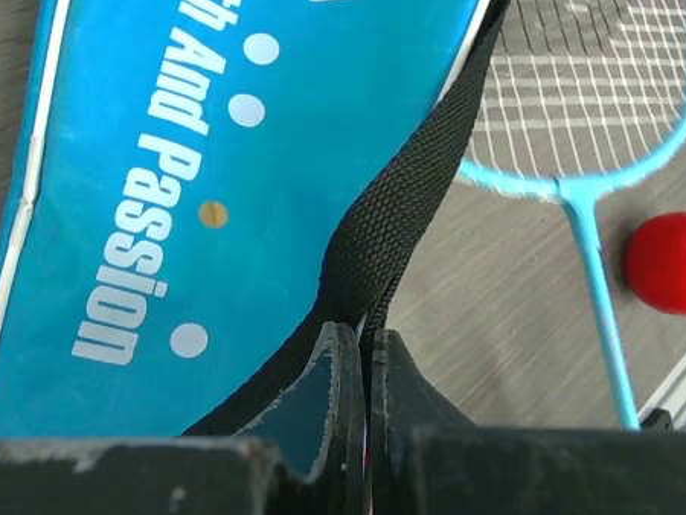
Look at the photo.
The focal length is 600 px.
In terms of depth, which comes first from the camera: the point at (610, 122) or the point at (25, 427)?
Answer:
the point at (25, 427)
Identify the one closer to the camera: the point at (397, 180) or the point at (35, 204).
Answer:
the point at (397, 180)
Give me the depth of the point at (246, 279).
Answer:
approximately 22.6 centimetres
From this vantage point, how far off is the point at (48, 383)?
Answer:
approximately 20.6 centimetres
